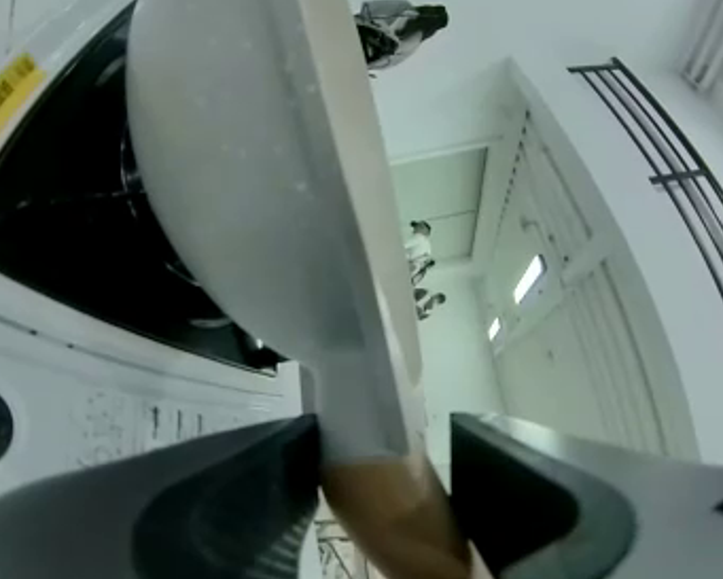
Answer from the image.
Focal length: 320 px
the surface at (615, 420) or the surface at (567, 406) farther away = the surface at (567, 406)
the surface at (562, 54)/the surface at (507, 102) farther from lens = the surface at (507, 102)
depth reading for the surface at (484, 18) = 1.99m
sensor-to-surface at (531, 213) distance = 3.37m
the surface at (518, 47) distance from viewpoint = 2.23m
